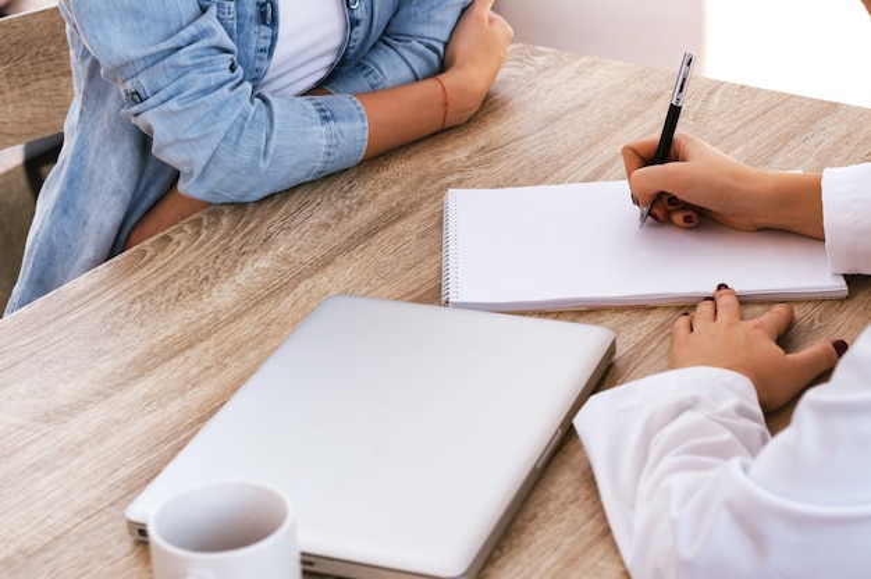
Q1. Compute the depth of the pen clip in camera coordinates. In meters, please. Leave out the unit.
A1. 1.31

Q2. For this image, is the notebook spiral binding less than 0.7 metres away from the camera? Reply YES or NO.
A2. NO

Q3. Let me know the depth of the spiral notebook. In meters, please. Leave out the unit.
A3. 1.24

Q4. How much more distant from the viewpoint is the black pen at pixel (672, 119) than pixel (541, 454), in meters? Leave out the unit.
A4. 0.28

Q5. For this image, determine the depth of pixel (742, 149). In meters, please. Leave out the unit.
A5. 1.38

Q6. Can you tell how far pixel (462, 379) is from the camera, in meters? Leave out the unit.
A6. 1.08

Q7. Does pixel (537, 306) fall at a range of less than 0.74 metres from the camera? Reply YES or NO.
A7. NO

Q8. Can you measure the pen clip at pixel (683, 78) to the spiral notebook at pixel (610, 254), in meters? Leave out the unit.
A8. 0.16

